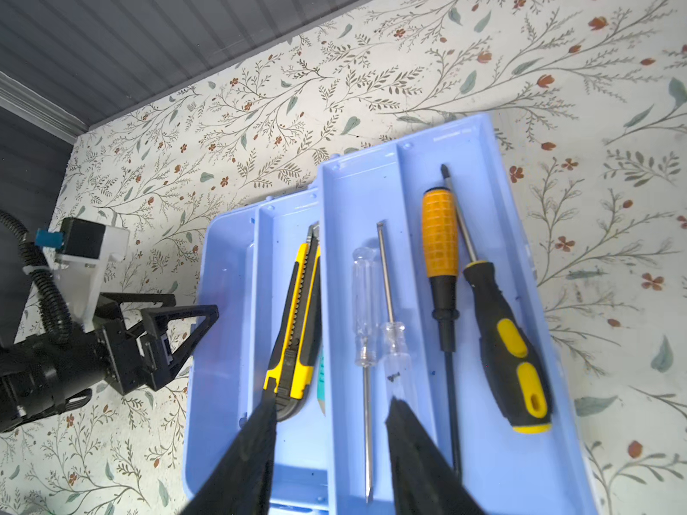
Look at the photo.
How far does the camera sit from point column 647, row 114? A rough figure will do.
About 27 centimetres

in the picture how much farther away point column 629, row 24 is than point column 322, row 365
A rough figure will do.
About 6 centimetres

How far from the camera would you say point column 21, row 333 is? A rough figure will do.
About 56 centimetres

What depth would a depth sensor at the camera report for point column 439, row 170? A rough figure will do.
About 22 centimetres

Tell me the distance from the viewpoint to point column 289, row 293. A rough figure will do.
About 26 centimetres

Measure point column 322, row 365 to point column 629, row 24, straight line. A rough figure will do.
About 43 centimetres

